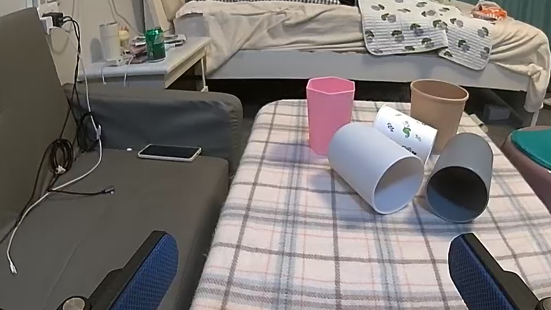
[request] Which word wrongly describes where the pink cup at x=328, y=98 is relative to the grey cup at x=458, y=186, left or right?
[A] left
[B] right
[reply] B
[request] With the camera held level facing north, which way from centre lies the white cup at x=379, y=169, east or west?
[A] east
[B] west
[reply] A
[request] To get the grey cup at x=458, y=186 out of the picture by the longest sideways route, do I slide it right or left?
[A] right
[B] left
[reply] B
